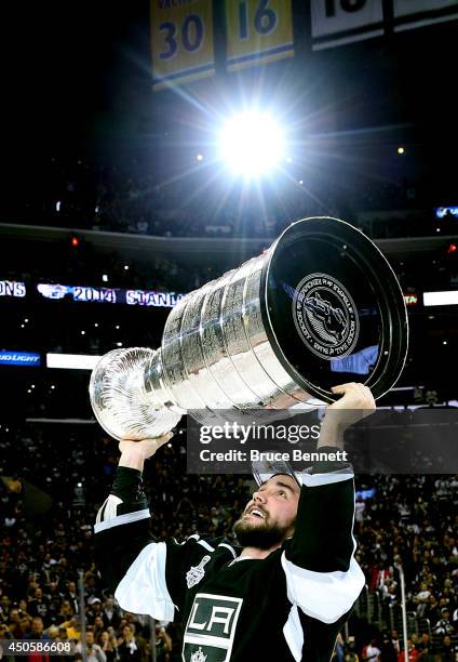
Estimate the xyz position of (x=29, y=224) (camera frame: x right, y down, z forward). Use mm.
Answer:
(-4714, -2517, 21078)

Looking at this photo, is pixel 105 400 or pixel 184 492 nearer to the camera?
pixel 105 400

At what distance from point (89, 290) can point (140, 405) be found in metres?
18.1

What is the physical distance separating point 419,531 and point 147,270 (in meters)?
10.4

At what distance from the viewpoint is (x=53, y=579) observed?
11539 millimetres

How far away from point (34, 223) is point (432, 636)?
49.2ft

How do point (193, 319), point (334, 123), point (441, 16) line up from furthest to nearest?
point (334, 123) → point (441, 16) → point (193, 319)

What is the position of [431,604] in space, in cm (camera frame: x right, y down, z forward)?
(220, 296, 969)

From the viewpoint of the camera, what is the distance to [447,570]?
11961 mm

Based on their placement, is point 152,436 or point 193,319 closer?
point 193,319

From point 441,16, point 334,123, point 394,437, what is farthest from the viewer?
point 334,123

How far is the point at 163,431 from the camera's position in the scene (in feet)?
9.46

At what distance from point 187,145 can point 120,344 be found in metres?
6.35

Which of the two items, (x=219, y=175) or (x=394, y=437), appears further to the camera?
(x=219, y=175)

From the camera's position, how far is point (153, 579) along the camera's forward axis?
8.92 feet

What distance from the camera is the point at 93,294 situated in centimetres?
2066

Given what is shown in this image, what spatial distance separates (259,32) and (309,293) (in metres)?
11.6

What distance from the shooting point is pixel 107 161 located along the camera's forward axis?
24938 mm

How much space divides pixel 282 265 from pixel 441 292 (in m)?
21.1

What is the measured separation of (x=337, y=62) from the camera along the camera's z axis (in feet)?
47.6

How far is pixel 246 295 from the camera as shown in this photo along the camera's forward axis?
203 cm

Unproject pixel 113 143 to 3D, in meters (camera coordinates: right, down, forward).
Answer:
(-3.24, -5.28, 25.09)

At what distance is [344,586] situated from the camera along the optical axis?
2145mm
